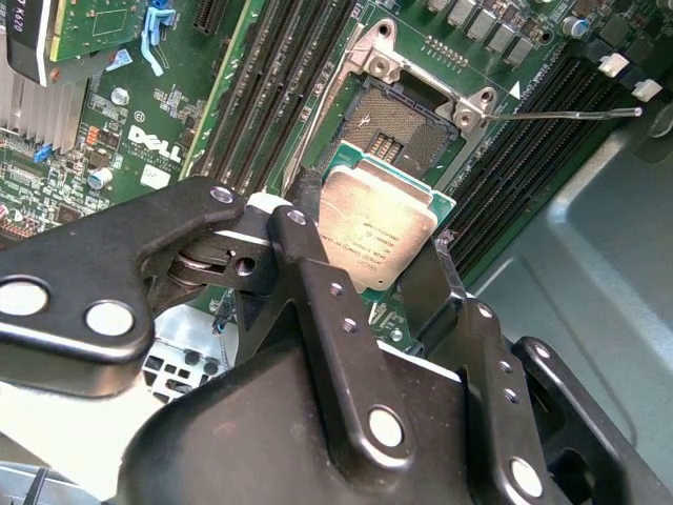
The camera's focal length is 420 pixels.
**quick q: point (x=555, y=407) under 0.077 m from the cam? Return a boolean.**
False

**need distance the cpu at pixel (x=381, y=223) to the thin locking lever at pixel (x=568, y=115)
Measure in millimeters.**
About 78 mm, straight-line.

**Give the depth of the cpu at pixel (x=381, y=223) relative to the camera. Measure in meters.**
About 0.142 m.

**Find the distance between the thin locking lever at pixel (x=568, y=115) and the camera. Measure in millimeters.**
The depth is 147 mm.

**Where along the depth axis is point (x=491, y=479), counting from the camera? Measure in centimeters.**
It's about 6.4 cm away.

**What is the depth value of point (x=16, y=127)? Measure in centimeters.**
Estimated at 19.2 cm.

